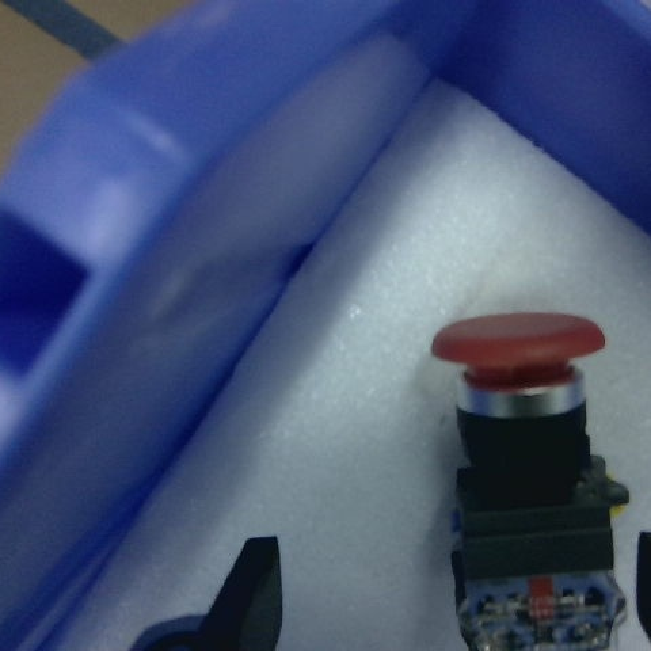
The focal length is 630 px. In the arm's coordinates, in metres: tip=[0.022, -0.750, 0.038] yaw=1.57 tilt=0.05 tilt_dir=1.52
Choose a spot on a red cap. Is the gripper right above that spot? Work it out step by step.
Red cap: at (526, 349)
Spot straight below the gripper: (453, 553)
Offset right in the image ≈ 0.012 m
Offset up in the image ≈ 0.057 m
Image right, in the arm's axes = (cos(yaw), sin(yaw)) = (cos(1.57), sin(1.57)) = (0.001, 1.000)
Image up, in the arm's axes = (-sin(yaw), cos(yaw)) = (-1.000, 0.001)
Move = offset right · image right + offset up · image up = 0.012 · (0.001, 1.000) + 0.057 · (-1.000, 0.001) = (-0.057, 0.012) m
Target = tip + move = (0.022, -0.750) + (-0.057, 0.012) = (-0.035, -0.738) m
Distance to move = √((-0.057)² + 0.012²) = 0.058 m
Lined up (within 0.02 m)? 0.058 ≥ 0.02, so no
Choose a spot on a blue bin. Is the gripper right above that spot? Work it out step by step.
Blue bin: at (125, 270)
Spot straight below the gripper: (453, 553)
Offset right in the image ≈ -0.037 m
Offset up in the image ≈ 0.075 m
Image right, in the arm's axes = (cos(yaw), sin(yaw)) = (cos(1.57), sin(1.57)) = (0.001, 1.000)
Image up, in the arm's axes = (-sin(yaw), cos(yaw)) = (-1.000, 0.001)
Move = offset right · image right + offset up · image up = -0.037 · (0.001, 1.000) + 0.075 · (-1.000, 0.001) = (-0.075, -0.037) m
Target = tip + move = (0.022, -0.750) + (-0.075, -0.037) = (-0.053, -0.787) m
Distance to move = √((-0.075)² + (-0.037)²) = 0.084 m
Lined up (within 0.02 m)? 0.084 ≥ 0.02, so no
